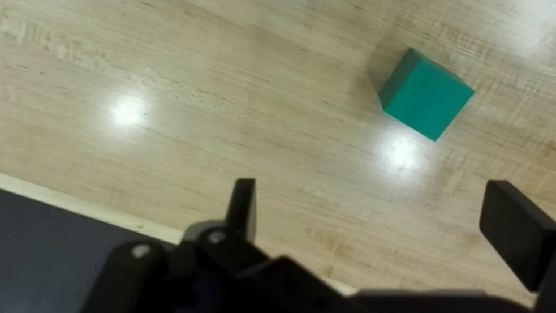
(1) Which is nearer to us in this shot, the green block at column 428, row 97 or the spot at column 481, row 227? Format: JSON
Solution: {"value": "spot at column 481, row 227"}
(2) Depth check: is the spot at column 400, row 247 in front of the spot at column 322, row 48 from the camera's point of view? Format: JSON
Solution: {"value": false}
(3) Of the two, the spot at column 318, row 174 and the spot at column 475, row 24, which one is farther back? Format: JSON
Solution: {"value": "spot at column 318, row 174"}
(4) Give me the depth of the spot at column 296, row 41. Report lengths in cm. Format: JSON
Solution: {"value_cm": 31.4}
(5) Quick one: depth of the spot at column 308, row 29 (cm)? Format: JSON
Solution: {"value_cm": 31.0}
